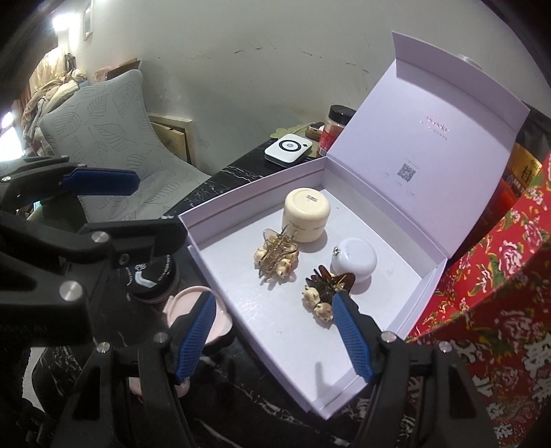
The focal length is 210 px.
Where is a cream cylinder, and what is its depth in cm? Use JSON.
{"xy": [307, 209], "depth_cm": 22.4}
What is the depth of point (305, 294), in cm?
19.9
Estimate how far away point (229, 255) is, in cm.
23.9
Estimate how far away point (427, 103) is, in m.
0.186
